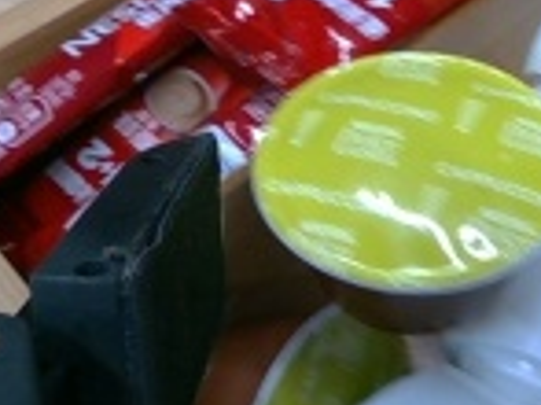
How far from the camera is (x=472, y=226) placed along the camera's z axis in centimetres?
11.9

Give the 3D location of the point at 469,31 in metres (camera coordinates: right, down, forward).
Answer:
(0.043, -0.037, 0.166)

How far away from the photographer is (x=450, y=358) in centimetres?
13.9

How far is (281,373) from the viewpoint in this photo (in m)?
0.137

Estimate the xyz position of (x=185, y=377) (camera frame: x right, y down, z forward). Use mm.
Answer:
(-8, 18, 84)

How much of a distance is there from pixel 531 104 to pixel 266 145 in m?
0.046

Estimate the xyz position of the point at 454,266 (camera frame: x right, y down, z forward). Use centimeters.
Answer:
(2.7, 0.9, 11.5)

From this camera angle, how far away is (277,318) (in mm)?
150

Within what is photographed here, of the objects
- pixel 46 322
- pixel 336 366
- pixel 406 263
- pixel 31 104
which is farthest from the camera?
pixel 31 104

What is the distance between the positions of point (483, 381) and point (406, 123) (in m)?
0.046

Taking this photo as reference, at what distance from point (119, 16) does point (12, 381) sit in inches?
5.01

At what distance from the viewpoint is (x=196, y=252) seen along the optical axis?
0.292ft

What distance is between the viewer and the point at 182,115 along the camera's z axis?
185mm

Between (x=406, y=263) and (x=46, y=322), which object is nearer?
(x=46, y=322)

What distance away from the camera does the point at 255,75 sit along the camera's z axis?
16.0 cm

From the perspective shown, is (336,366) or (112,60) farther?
(112,60)

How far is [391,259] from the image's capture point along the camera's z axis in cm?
11.8

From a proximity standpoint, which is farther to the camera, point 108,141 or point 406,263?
point 108,141

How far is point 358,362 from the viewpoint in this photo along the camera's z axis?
14.6 cm

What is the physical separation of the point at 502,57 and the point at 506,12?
1.1 centimetres

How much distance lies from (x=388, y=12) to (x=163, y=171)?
81 millimetres

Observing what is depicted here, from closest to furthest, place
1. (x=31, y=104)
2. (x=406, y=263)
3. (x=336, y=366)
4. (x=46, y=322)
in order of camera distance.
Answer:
(x=46, y=322)
(x=406, y=263)
(x=336, y=366)
(x=31, y=104)
